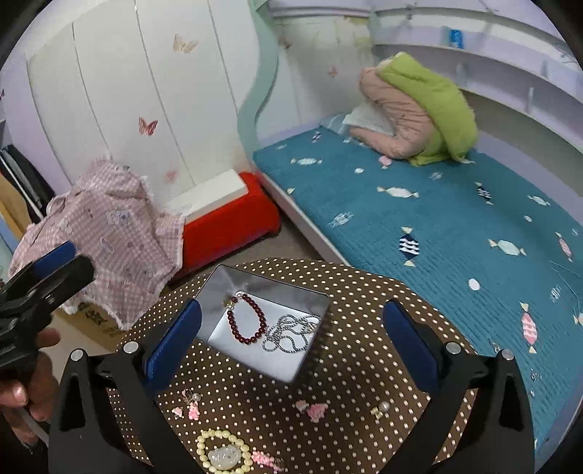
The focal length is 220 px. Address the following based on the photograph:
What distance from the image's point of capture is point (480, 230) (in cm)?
59.8

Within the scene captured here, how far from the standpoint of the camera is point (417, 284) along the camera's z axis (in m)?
0.544

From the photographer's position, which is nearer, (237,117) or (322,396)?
(322,396)

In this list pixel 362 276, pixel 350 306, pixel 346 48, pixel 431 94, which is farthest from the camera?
pixel 346 48

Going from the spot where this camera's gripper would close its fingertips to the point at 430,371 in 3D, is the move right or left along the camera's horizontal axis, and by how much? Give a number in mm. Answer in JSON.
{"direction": "right", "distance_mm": 48}

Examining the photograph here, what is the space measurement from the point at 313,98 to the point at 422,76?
744 mm

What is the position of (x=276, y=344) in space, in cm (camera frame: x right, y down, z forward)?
(-1.7, 12.6, 24.5)

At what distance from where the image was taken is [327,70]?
1.192 metres

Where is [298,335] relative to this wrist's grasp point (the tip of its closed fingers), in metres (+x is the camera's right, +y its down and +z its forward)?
(0.007, 0.080, 0.120)

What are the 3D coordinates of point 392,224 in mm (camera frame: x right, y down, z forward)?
(348, -45, 718)

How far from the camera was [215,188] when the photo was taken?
121.5cm

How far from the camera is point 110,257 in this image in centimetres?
67.0

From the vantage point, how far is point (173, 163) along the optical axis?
116.6cm

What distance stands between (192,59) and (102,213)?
3.003 feet

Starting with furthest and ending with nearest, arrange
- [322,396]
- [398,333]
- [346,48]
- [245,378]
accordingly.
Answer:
[346,48]
[245,378]
[322,396]
[398,333]

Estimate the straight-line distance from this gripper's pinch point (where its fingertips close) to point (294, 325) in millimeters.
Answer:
147

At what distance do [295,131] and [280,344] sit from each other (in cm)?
141.4

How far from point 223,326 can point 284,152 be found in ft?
3.751

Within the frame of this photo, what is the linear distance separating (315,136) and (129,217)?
1157mm

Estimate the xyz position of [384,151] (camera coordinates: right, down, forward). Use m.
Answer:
(0.476, -0.435, 1.015)

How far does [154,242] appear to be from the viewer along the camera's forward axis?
936 mm

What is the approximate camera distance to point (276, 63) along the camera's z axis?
1043 millimetres

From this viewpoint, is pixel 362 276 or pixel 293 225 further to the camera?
pixel 293 225

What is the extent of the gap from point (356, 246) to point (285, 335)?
1.623 feet

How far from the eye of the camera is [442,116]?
2.440 ft

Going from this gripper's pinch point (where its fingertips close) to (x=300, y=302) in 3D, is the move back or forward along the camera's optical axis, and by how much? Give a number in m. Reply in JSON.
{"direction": "forward", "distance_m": 0.119}
